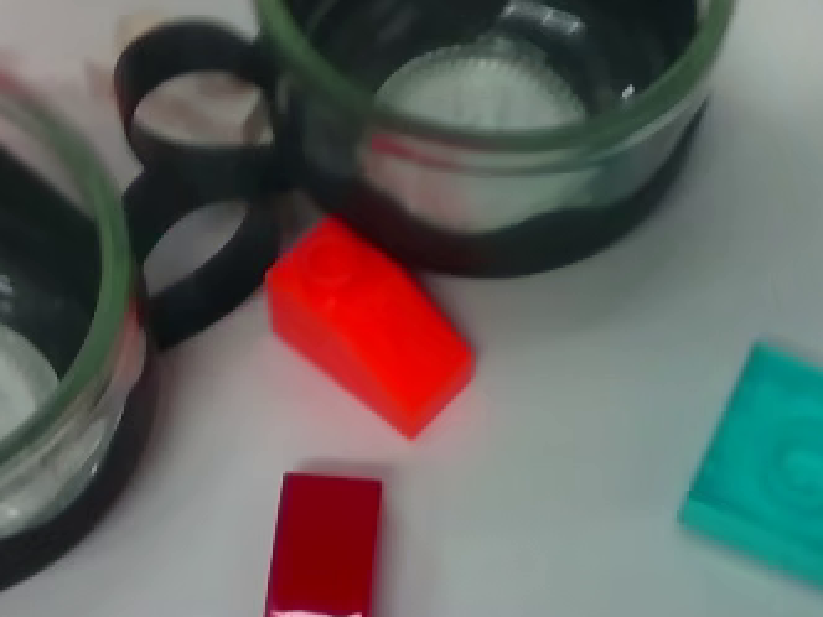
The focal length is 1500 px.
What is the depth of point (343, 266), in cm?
23.8
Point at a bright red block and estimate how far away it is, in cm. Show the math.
Pixel: (348, 308)
Opposite edges: (284, 258), (458, 393)
Apparent size = sqrt((458 - 284)**2 + (393 - 258)**2) = 220 px
Real size ~ 3.5 cm
Depth = focal length * real size / apparent size = 1500 * 3.5 / 220 = 23.9 cm
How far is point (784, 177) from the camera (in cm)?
26.7
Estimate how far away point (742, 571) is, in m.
0.24
